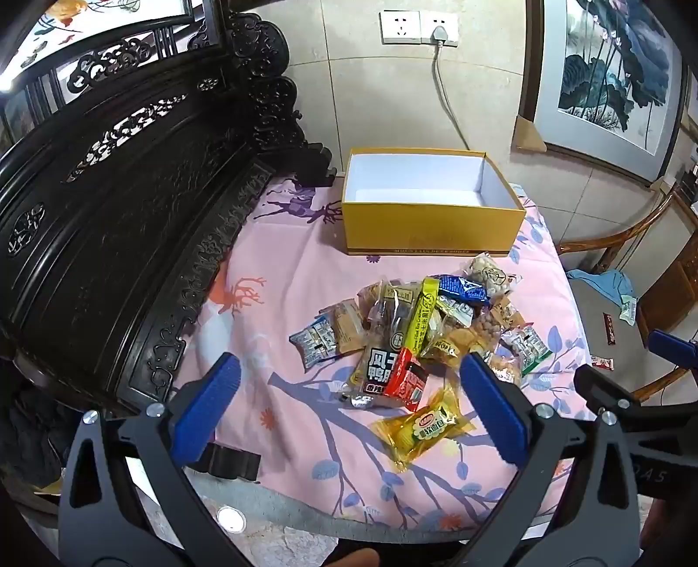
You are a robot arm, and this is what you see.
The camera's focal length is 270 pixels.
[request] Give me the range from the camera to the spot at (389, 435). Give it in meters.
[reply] Maybe 0.292 meters.
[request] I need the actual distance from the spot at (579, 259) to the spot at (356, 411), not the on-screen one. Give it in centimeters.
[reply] That's roughly 108.4 centimeters.
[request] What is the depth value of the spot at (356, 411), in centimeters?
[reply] Roughly 33.1 centimeters.
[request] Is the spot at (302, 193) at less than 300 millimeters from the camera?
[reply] no
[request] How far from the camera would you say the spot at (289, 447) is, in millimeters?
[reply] It's 285 millimeters away.
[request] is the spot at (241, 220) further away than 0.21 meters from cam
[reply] yes
